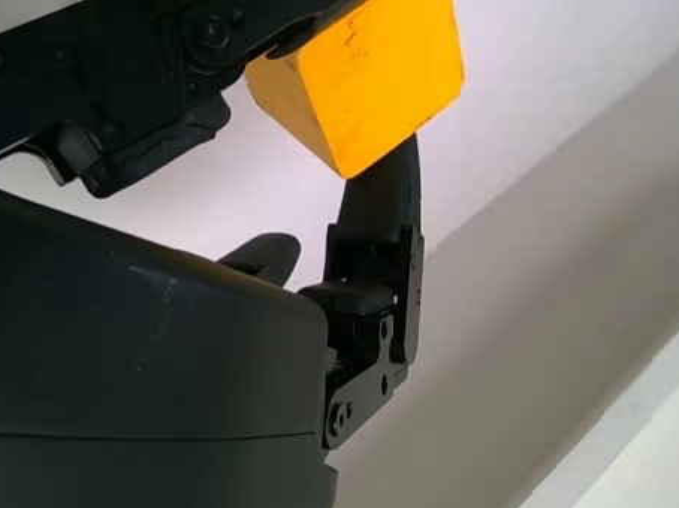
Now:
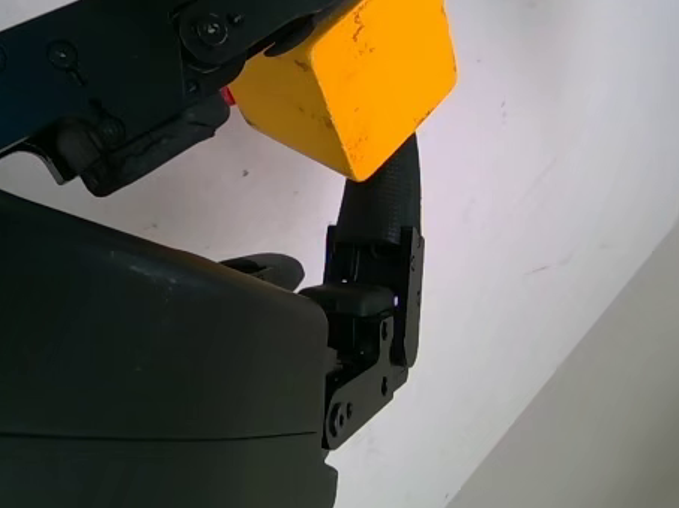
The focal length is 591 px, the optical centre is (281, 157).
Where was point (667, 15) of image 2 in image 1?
out of view
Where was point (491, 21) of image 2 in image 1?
out of view
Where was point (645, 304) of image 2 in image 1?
[623, 123]
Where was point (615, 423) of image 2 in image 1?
[568, 214]
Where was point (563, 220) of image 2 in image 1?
[587, 37]
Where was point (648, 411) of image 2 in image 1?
[597, 208]
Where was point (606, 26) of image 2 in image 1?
out of view
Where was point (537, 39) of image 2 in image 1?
out of view
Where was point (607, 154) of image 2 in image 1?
out of view
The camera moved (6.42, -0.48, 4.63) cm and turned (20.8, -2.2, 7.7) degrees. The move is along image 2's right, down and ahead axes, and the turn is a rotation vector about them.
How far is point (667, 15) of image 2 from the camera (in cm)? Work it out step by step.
Match in image 1: out of view, so can't triangulate
Depth by eye ≈ 53.0 cm
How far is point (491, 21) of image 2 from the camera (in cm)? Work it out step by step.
Match in image 1: out of view, so can't triangulate
Depth by eye ≈ 34.9 cm
